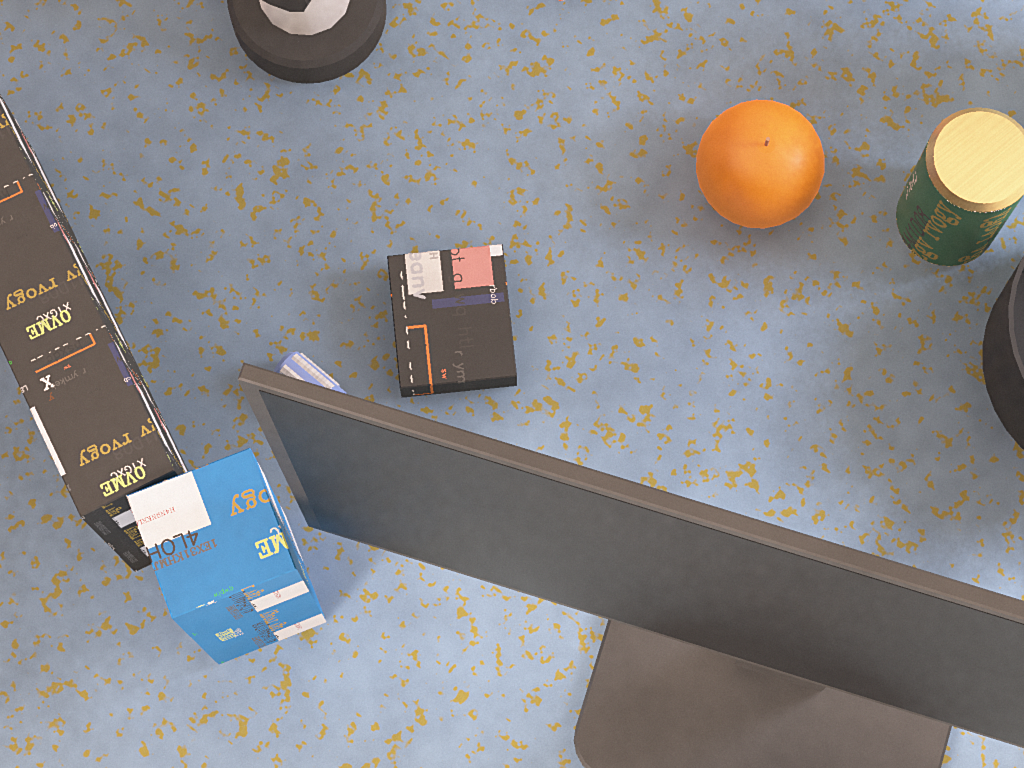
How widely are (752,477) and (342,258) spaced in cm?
29.9

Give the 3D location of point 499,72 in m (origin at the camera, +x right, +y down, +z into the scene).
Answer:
(-0.008, -0.205, 1.547)

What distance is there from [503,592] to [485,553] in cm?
20.5

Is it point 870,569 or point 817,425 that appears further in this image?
point 817,425

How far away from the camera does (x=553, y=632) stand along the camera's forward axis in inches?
57.47

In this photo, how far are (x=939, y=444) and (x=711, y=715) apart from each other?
228 mm

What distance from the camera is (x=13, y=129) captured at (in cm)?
136.9

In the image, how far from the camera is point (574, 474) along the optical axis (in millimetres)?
1011

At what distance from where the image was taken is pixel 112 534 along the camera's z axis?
1353mm

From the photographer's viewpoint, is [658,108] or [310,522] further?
[658,108]

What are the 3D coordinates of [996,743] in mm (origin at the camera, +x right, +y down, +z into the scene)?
(298, 221, 1443)

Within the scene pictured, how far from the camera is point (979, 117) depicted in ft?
4.63

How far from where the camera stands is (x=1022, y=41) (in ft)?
5.09

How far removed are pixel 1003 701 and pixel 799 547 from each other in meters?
0.26

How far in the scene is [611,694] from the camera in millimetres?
1441

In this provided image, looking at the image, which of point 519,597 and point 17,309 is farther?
point 519,597

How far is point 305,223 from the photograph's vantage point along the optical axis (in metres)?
1.52
